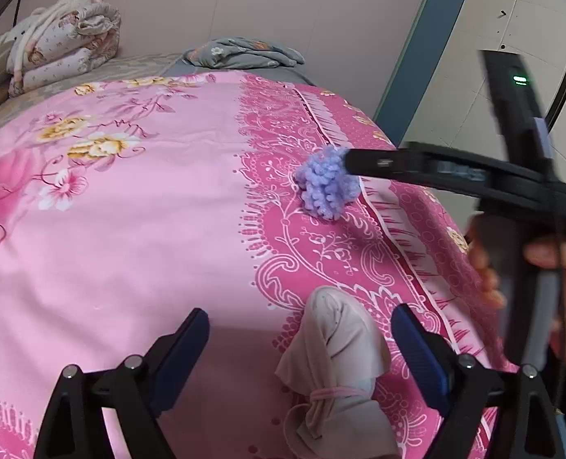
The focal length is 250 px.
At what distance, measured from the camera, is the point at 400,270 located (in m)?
0.193

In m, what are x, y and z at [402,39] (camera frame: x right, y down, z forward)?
(0.758, -1.281, 1.165)

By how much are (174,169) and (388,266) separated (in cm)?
21.7

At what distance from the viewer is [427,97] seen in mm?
1088

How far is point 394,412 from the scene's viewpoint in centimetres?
10.2

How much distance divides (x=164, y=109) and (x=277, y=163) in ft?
0.744

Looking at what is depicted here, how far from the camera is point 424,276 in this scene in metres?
0.194

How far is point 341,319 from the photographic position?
11.5cm

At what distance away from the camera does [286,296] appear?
0.157 metres

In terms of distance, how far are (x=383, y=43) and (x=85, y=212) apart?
1.777 metres

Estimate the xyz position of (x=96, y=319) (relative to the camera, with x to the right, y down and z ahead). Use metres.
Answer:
(-0.114, 0.052, 0.114)

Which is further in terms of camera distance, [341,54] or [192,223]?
[341,54]

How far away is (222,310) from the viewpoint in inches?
5.53

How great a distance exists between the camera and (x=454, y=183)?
9.9cm

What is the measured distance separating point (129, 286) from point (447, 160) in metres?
0.196

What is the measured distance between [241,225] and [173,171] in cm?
9.7

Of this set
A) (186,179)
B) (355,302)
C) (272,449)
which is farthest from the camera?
(186,179)

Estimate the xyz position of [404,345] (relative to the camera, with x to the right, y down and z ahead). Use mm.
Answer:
(52, 50, 91)

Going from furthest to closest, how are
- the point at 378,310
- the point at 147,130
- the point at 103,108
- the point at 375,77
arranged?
the point at 375,77 → the point at 103,108 → the point at 147,130 → the point at 378,310

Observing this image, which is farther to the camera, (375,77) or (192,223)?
(375,77)

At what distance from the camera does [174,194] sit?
0.662 ft

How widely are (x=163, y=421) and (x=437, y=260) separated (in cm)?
26.4
